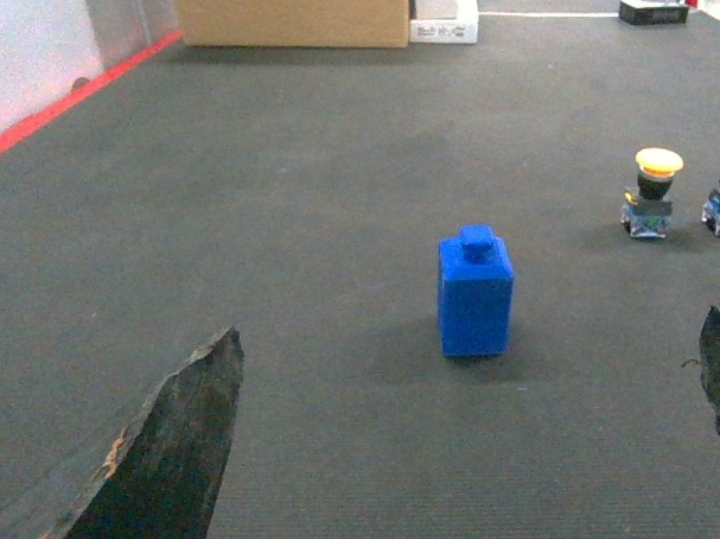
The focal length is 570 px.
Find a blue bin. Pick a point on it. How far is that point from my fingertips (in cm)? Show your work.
Where the fingertips would meet: pixel (468, 349), depth ≈ 10.0 cm
Blue bin: pixel (476, 277), depth ≈ 36.0 cm
Ahead = object depth − fingertip depth = 36.0 − 10.0 = 26.0 cm
Right of the fingertips ≈ 2.8 cm
Down from the fingertips ≈ 1.3 cm
Total distance = √(ahead² + right² + down²) = √(26.0² + 2.8² + 1.3²) = 26.2 cm
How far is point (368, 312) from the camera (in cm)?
43.8
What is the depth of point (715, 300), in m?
0.451
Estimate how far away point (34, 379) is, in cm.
38.1
